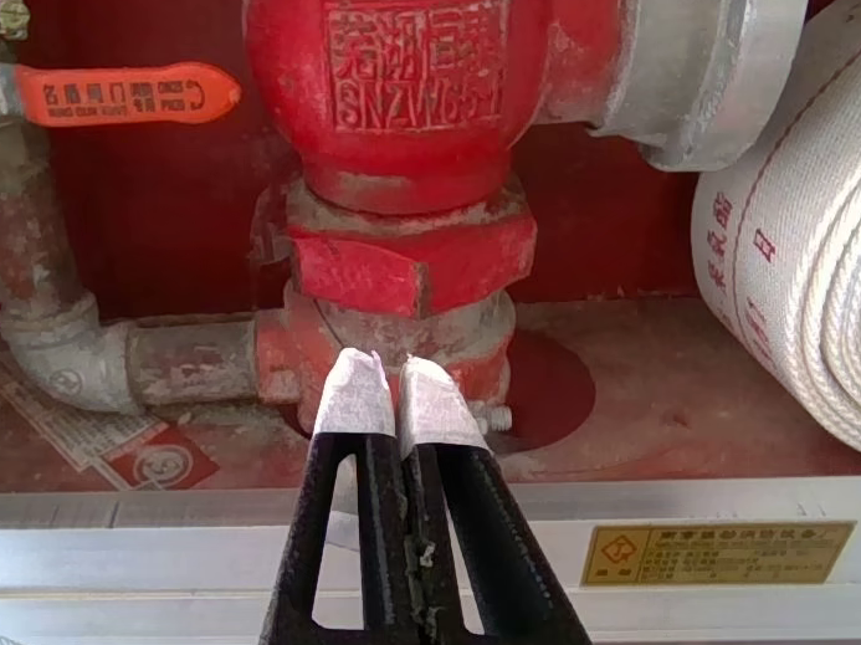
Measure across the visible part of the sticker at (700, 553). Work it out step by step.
True size ≈ 9.0 cm
Edges: (588, 554), (840, 552)
Size in pixels = sqrt((840 - 588)^2 + (554 - 552)^2) = 252 px
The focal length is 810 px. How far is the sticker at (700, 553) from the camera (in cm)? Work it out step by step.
Distance = focal length * true size / size in pixels = 810 * 9.0 / 252 = 28.9 cm
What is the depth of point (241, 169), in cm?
38.1
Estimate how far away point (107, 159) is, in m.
0.378
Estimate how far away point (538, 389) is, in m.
0.362
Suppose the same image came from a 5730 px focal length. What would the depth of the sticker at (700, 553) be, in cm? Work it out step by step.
Distance = focal length * true size / size in pixels = 5730 * 9.0 / 252 = 204.6 cm
